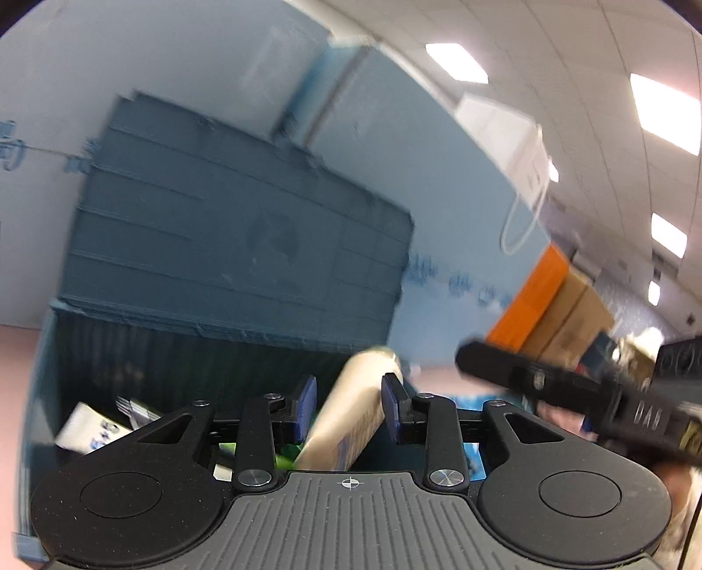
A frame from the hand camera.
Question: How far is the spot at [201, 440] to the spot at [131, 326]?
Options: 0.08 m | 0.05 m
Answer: 0.08 m

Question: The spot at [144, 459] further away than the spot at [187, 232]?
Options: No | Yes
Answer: No

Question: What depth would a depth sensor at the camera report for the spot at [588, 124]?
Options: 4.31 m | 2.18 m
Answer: 2.18 m

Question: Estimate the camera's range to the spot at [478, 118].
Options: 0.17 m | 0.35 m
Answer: 0.35 m

